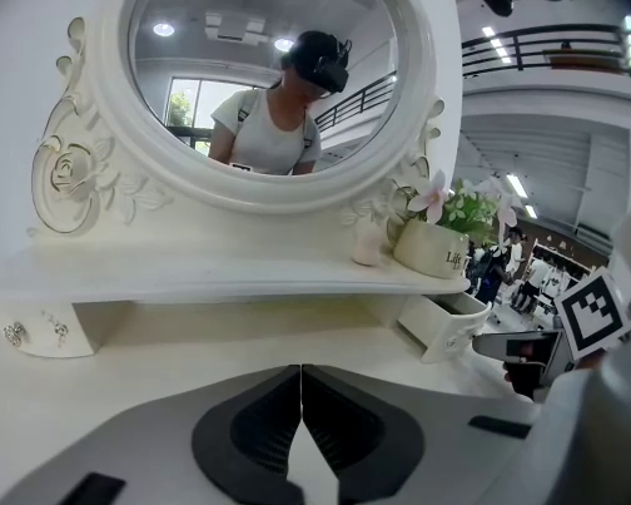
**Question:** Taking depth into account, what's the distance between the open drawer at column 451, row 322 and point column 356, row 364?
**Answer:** Approx. 5.0 in

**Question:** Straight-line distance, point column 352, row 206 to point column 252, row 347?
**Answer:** Approx. 9.6 in

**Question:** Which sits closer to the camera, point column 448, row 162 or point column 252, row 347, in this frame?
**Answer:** Point column 252, row 347

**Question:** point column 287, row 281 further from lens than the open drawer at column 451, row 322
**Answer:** No

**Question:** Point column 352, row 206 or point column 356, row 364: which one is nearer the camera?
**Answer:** Point column 356, row 364

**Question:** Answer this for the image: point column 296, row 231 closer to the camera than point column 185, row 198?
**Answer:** No

